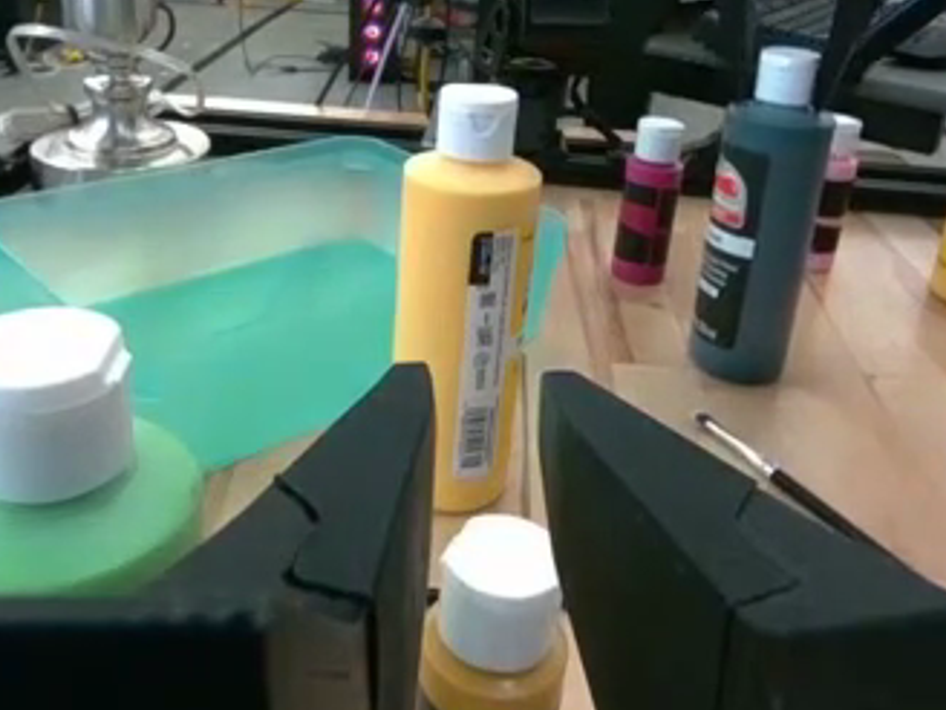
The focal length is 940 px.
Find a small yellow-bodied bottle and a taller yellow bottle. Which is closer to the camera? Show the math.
Small yellow-bodied bottle: pixel (494, 642), depth ≈ 19.1 cm
Taller yellow bottle: pixel (468, 186), depth ≈ 31.8 cm
Depths: 19.1 < 31.8
Answer: small yellow-bodied bottle
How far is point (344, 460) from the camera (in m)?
0.080
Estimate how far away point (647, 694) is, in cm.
7.3
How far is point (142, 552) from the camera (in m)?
0.141
